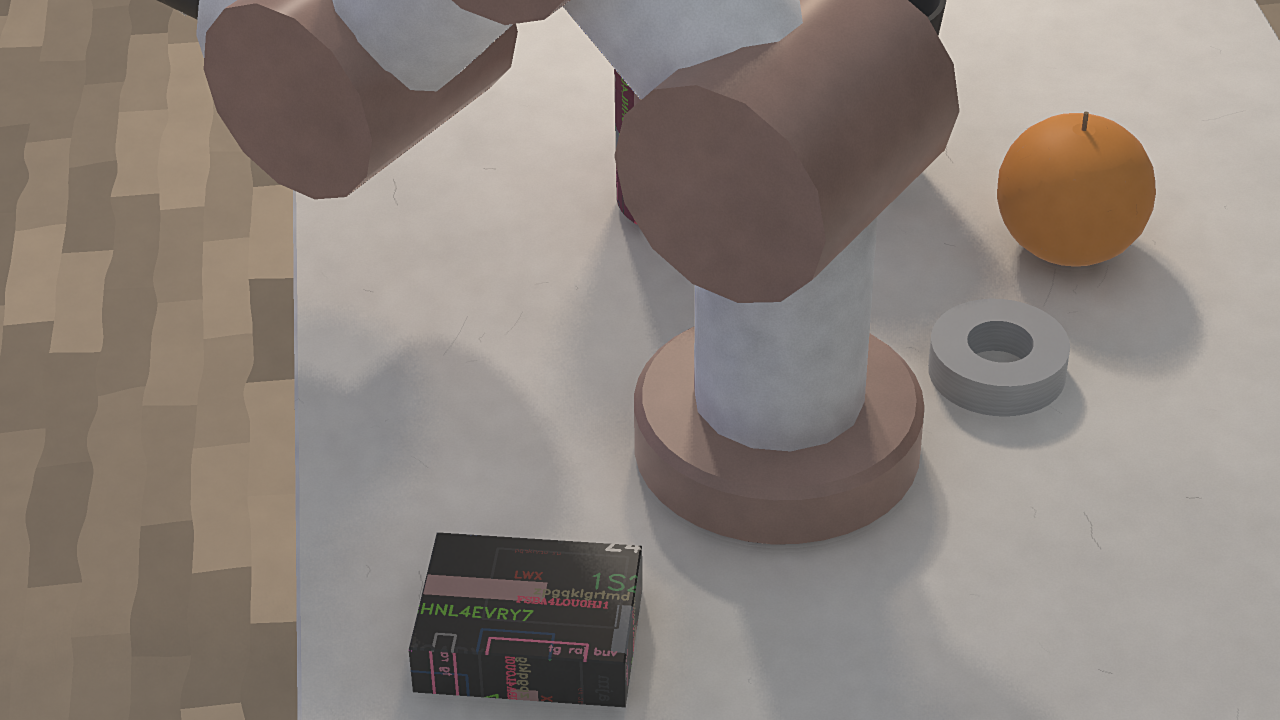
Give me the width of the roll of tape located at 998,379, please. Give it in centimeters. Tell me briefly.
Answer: I'd estimate 6.6 centimetres.
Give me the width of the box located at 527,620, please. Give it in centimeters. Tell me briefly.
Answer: I'd estimate 9.3 centimetres.
